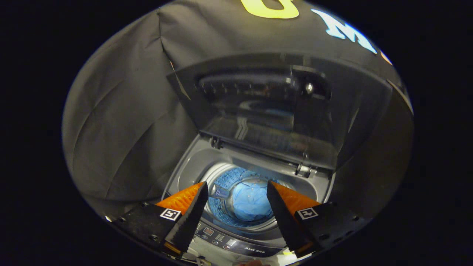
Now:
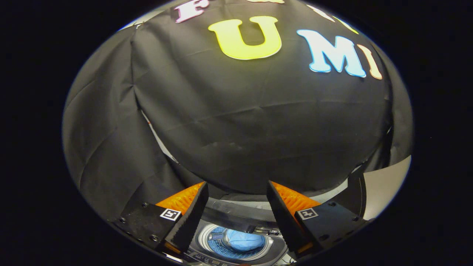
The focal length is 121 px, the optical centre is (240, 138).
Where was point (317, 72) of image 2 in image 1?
[333, 36]
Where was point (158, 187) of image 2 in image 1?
[168, 129]
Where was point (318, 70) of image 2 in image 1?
[334, 35]
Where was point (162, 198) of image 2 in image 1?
[170, 142]
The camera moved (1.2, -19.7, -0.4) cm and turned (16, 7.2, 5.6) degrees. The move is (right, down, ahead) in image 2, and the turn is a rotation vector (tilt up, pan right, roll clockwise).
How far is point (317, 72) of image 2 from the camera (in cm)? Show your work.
Match in image 1: (333, 36)
Lens distortion: too large to triangulate
Estimated depth ≈ 41.0 cm
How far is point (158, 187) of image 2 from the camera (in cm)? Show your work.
Match in image 1: (168, 129)
Lens distortion: too large to triangulate
Estimated depth ≈ 56.4 cm
